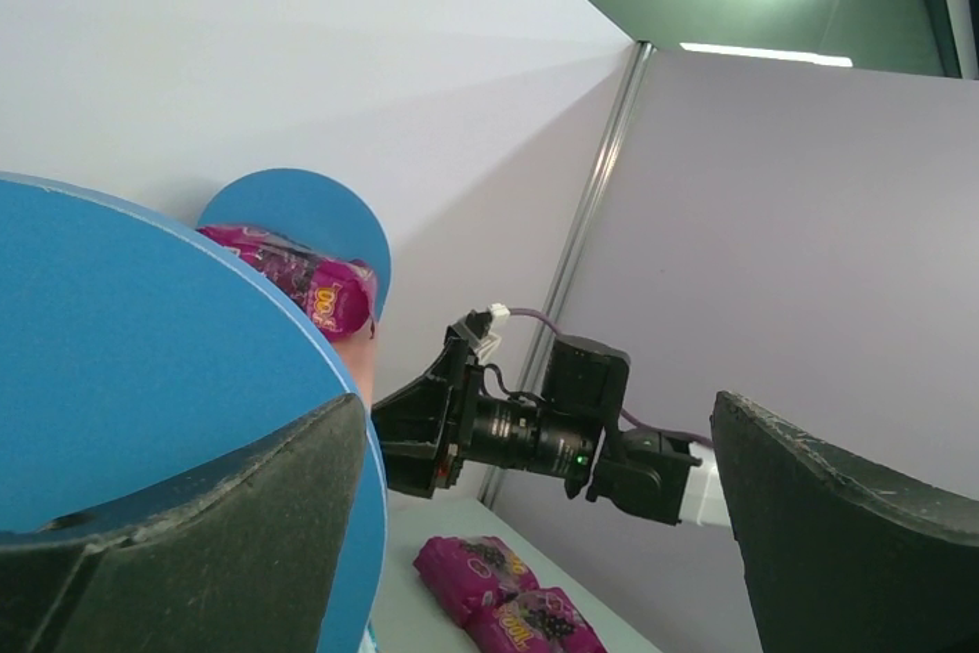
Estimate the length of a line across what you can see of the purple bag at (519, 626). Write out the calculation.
True span ≈ 16.8 cm
Edges: (468, 626), (588, 626)
Apparent span = 588 - 468 = 120 px
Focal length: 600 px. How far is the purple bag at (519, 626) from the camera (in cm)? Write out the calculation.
Depth = focal length · true span / apparent span = 600 · 16.8 / 120 = 84.0 cm
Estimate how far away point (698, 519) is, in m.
0.474
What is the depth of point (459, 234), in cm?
95.4
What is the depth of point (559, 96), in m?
1.005
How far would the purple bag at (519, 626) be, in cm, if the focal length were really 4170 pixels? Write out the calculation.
Depth = focal length · true span / apparent span = 4170 · 16.8 / 120 = 583.8 cm
